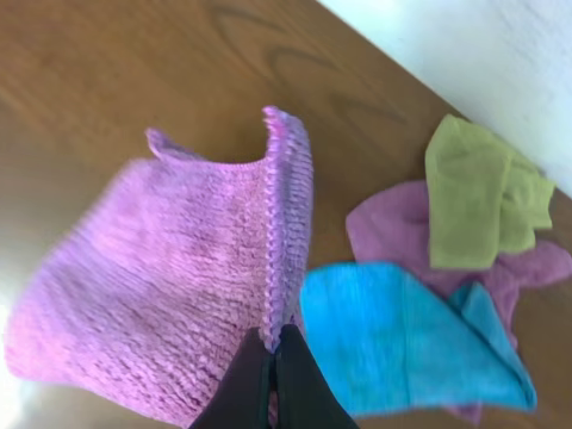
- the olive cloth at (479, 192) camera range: 49.4 cm
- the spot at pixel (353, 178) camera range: 50.5 cm
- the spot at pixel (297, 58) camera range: 50.3 cm
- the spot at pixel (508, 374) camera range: 47.1 cm
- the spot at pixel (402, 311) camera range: 47.0 cm
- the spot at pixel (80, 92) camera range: 42.8 cm
